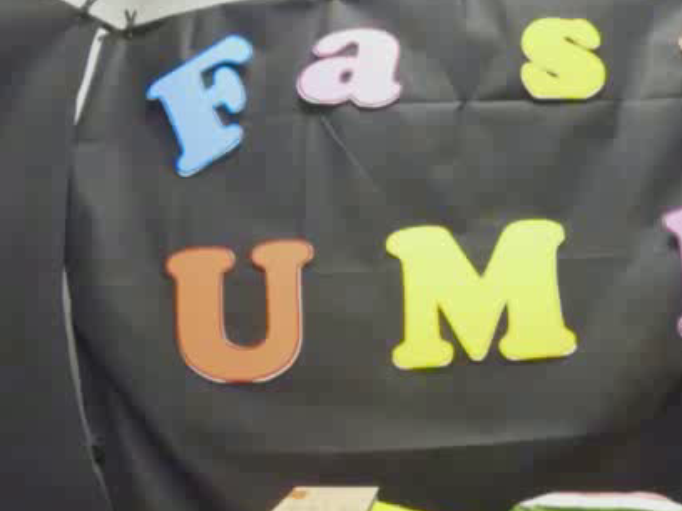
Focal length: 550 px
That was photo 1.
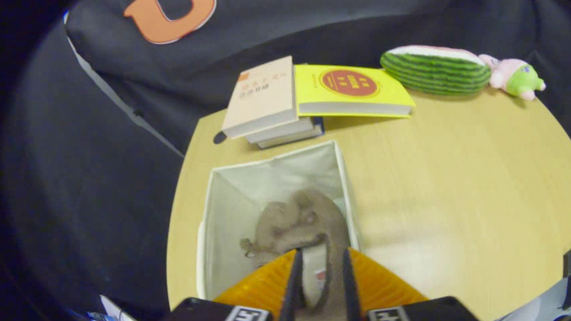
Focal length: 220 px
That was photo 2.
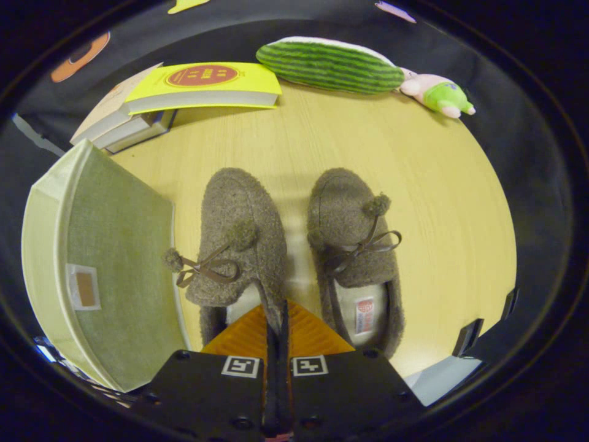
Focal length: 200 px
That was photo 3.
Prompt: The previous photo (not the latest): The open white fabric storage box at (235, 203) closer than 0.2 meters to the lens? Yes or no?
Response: No

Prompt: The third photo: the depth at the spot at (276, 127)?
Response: 0.31 meters.

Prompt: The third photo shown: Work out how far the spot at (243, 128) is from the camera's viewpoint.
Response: Somewhere near 0.31 meters.

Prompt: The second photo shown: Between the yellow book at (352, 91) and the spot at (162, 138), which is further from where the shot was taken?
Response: The spot at (162, 138), it's more distant.

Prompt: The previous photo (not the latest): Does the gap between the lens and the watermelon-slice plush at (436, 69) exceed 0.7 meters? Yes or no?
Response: No

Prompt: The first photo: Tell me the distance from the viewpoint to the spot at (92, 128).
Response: The depth is 1.38 meters.

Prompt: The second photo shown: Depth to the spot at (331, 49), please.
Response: The camera is 0.62 meters from the spot at (331, 49).

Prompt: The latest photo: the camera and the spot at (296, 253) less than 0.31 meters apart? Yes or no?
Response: Yes

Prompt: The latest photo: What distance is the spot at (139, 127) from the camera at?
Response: I'd say 0.26 meters.

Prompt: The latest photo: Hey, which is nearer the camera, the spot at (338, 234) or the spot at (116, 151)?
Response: The spot at (338, 234).

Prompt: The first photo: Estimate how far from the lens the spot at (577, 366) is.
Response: That's 0.98 meters.

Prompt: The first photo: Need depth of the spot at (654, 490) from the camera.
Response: Its depth is about 0.87 meters.

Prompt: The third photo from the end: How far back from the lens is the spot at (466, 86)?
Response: Estimated at 1.20 meters.

